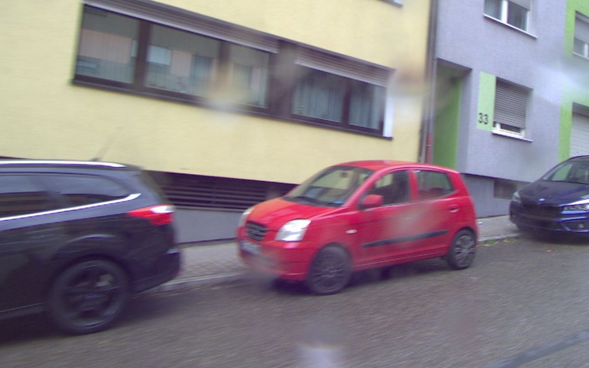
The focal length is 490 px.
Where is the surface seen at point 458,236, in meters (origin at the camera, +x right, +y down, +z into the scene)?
(2.35, 0.72, 7.03)

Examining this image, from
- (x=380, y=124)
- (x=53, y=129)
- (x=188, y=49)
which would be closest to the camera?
(x=53, y=129)

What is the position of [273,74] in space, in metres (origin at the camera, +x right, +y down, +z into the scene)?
(-0.38, -1.93, 8.94)

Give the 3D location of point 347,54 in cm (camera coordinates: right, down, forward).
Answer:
(108, -252, 983)

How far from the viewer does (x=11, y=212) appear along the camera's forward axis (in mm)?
4202

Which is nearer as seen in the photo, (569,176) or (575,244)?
(575,244)

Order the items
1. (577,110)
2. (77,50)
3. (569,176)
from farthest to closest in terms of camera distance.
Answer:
(577,110), (569,176), (77,50)

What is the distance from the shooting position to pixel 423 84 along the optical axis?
10.5m

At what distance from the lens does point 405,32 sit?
1032cm

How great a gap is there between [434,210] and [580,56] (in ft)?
35.2

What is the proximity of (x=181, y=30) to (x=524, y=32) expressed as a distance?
9144 millimetres

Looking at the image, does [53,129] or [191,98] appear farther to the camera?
[191,98]

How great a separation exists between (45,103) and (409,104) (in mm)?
6898

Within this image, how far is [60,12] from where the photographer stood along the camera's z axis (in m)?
6.91

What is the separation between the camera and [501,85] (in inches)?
493

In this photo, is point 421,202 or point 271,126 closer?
point 421,202

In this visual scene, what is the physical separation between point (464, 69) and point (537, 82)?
2.90 meters

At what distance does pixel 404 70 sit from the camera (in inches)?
406

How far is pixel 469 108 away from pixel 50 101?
8.97m

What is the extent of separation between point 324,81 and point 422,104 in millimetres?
2257

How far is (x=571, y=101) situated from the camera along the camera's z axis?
1446 centimetres

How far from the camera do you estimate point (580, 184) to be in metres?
9.09

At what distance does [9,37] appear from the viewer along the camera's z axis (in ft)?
21.8
